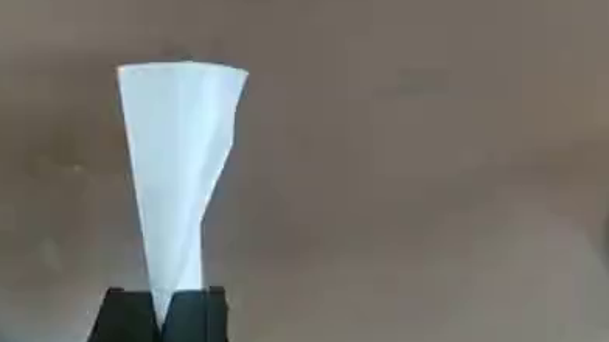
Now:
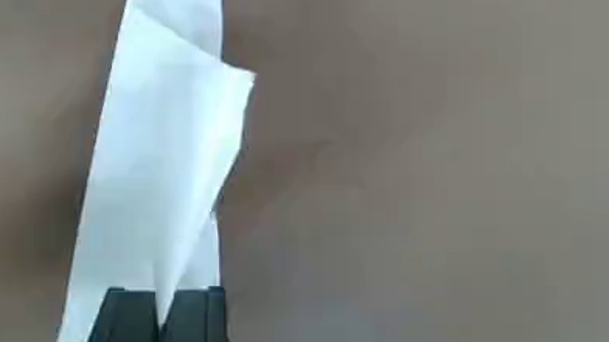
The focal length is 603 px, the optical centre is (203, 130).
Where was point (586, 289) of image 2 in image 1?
[316, 278]
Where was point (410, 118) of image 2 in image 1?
[242, 143]
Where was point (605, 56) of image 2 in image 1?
[365, 151]
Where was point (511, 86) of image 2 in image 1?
[307, 147]
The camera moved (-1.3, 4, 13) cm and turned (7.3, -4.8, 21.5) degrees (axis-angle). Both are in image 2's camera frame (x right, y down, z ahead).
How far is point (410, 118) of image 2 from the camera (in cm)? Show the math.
In image 1: (242, 143)
Lens distortion: small
Corrected for the turn = (242, 143) rotated by (-7.3, 4.8, -21.5) degrees = (309, 194)
Shift in x = 309 - 410 = -101 px
Pixels from centre = 309 - 203 = 106 px
Depth = (focal length * move right - pixels from centre * move ahead) / shift = (603 * (-1.3) - 106 * 13) / (-101) = (-783.9 - 1378) / (-101) = -2161.9 / (-101) = 21.4 cm
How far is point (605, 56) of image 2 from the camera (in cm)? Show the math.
In image 1: (365, 151)
Lens distortion: small
Corrected for the turn = (365, 151) rotated by (-7.3, 4.8, -21.5) degrees = (431, 156)
Shift in x = 431 - 605 = -174 px
Pixels from centre = 431 - 203 = 228 px
Depth = (focal length * move right - pixels from centre * move ahead) / shift = (603 * (-1.3) - 228 * 13) / (-174) = (-783.9 - 2964) / (-174) = -3747.9 / (-174) = 21.5 cm
